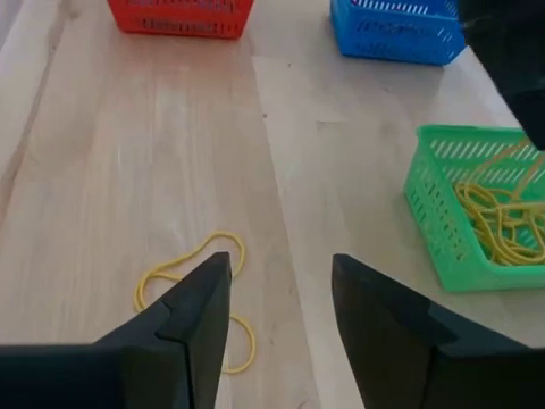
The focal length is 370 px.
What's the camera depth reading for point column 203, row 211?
~25.6 cm
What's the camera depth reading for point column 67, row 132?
~27.6 cm
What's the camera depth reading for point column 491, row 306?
~25.5 cm
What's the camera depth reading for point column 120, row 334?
~5.9 cm
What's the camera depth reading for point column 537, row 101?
~20.5 cm
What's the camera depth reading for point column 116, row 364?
~3.3 cm
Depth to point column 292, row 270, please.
~24.2 cm
